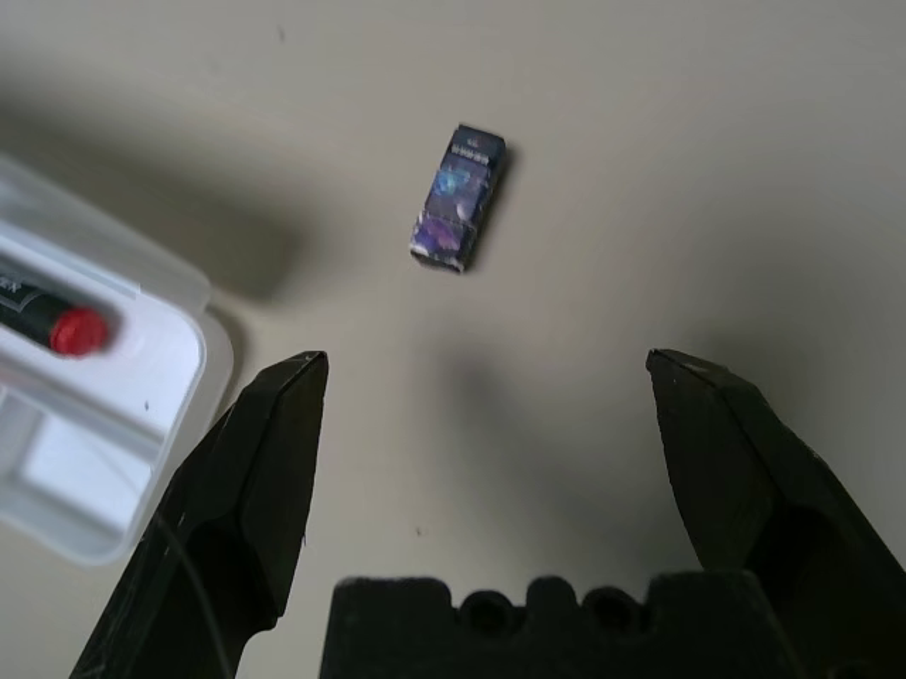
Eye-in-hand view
For the tiny dark block at pixel <460, 195>, the width is 0.017m.
Measured along its longest side, the tiny dark block at pixel <460, 195> is about 0.042m.
The z-distance from the camera to the tiny dark block at pixel <460, 195> is 0.163m.
